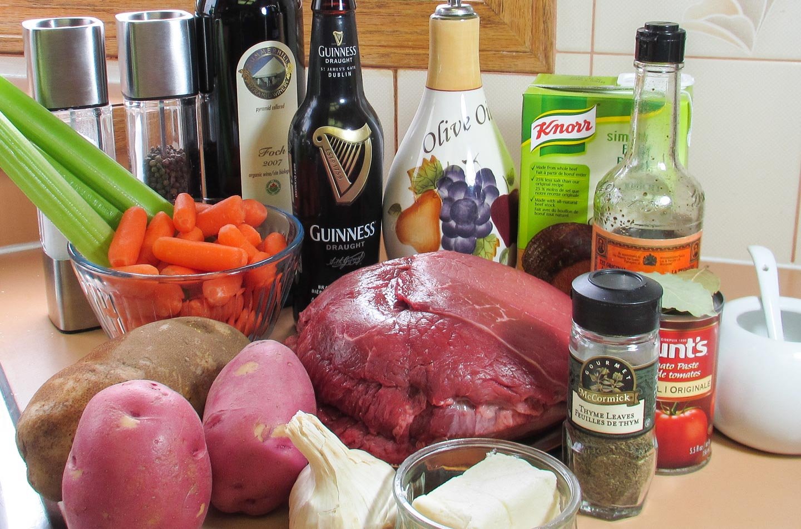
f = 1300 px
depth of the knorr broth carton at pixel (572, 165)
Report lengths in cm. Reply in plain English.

Roughly 77.2 centimetres.

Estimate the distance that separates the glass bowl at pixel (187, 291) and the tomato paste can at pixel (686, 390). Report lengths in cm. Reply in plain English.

About 27.8 centimetres, straight-line.

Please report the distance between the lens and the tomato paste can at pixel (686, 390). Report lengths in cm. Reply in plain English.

66.4 centimetres from the camera.

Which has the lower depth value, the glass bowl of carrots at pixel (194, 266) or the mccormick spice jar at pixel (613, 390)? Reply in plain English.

Pretty sure it's the mccormick spice jar.

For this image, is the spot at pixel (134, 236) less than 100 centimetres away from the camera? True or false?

true

